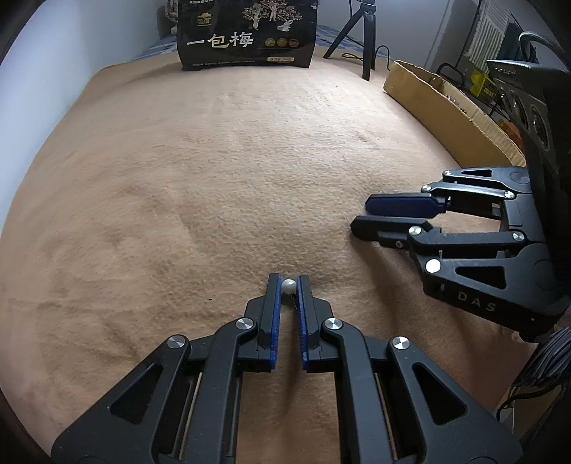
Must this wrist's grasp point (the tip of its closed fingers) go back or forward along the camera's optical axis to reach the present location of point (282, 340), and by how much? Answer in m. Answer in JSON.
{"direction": "back", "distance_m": 0.027}

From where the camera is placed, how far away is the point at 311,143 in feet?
0.607

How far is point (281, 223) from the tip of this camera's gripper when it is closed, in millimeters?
37

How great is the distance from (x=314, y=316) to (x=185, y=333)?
69 mm

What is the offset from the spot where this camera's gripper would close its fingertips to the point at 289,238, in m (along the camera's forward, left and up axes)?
(0.004, -0.003, 0.027)

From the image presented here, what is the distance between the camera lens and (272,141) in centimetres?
18.0

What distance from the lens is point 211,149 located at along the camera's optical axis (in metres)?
0.168

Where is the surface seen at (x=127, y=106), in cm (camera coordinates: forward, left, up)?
(20.7, 21.5, 16.1)

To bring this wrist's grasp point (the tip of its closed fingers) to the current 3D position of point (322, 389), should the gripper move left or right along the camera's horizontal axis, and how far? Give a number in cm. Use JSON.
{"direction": "right", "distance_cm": 1.9}

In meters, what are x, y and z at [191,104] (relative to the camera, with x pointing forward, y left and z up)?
(0.208, 0.108, 0.138)

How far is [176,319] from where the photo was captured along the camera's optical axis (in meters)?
0.100

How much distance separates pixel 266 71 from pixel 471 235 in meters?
0.337

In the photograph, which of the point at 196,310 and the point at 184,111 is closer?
the point at 196,310

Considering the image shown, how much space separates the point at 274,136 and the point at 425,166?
15.8 centimetres

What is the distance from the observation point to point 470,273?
71 mm

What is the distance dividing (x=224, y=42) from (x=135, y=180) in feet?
0.939

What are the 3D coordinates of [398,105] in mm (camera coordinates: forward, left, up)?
(275, -176, 188)

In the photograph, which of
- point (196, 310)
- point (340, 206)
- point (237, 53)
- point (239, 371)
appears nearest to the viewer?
point (239, 371)

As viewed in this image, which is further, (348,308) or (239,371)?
(348,308)

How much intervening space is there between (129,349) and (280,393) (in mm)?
86

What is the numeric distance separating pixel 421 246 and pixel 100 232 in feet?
0.666

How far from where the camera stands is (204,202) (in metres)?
0.140

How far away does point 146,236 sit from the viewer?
0.399ft

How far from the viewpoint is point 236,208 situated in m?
0.140

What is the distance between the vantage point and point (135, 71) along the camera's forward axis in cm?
29.1

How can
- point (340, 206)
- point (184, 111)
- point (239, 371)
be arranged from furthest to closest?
point (184, 111), point (340, 206), point (239, 371)

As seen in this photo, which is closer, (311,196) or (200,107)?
(311,196)
